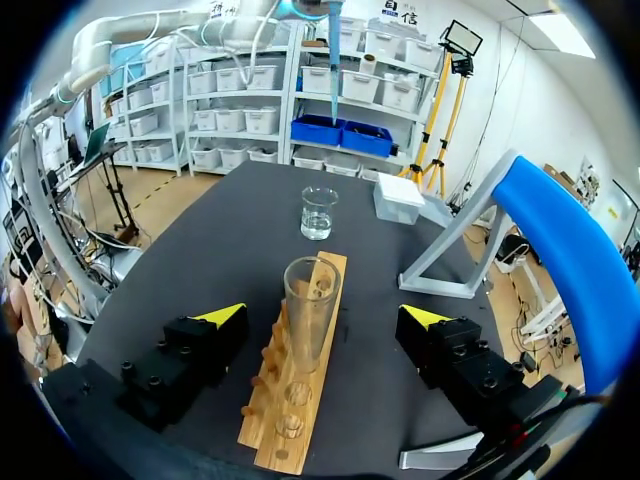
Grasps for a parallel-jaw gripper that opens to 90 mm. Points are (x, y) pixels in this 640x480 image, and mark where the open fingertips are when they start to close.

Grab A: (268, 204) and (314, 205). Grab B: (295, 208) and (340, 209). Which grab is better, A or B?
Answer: B

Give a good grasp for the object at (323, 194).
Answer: [[295, 206], [341, 212]]

